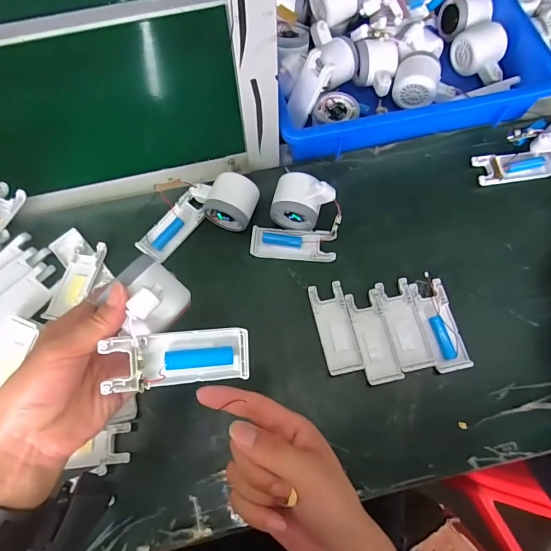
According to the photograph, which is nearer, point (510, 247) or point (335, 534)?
point (335, 534)

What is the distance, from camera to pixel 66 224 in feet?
1.663

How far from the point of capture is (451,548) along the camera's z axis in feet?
3.392

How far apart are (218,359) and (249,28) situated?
0.909 ft

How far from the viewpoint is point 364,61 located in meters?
0.545

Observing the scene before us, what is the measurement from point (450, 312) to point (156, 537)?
15.66 inches

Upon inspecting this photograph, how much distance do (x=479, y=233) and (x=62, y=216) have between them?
544 millimetres

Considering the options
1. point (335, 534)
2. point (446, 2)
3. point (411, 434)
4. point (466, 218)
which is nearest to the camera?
point (335, 534)

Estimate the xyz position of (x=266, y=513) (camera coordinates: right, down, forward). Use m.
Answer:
(-0.006, 0.170, 0.278)

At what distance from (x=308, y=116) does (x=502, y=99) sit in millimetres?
249

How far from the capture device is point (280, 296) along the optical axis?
475 millimetres

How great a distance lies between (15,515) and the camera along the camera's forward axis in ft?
0.845

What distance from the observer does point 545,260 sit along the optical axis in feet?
1.588

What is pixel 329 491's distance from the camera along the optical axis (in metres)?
0.268

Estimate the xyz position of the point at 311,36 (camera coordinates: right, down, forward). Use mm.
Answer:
(51, -333, 543)

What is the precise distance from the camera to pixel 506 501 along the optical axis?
894 millimetres

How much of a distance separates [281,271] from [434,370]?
0.209m

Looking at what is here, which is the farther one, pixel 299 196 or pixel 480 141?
pixel 480 141

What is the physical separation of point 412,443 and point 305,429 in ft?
0.575

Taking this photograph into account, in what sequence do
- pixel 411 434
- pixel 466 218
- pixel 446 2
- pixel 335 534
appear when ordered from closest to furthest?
pixel 335 534
pixel 411 434
pixel 466 218
pixel 446 2

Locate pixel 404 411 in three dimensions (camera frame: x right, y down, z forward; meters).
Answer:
(0.140, 0.148, 0.423)

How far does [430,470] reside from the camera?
0.399 m

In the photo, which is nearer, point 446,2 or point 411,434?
point 411,434
